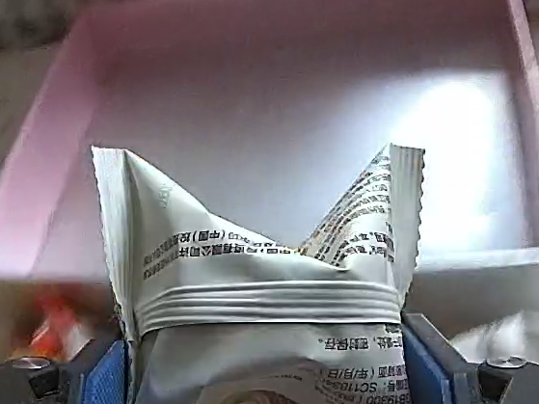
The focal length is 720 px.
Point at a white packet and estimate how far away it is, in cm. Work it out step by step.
Position in the image: (243, 324)
Opposite edges: (122, 321), (399, 318)
Size in pixels = √((399 − 122)² + (321 − 318)²) = 277 px
Actual size ≈ 4.7 cm
Distance = focal length × actual size ÷ size in pixels = 720 × 4.7 ÷ 277 = 12.2 cm
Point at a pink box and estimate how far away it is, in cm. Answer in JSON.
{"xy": [258, 89], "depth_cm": 39.9}
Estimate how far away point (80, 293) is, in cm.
28.5
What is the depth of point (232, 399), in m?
0.115
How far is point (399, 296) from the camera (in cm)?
11.9
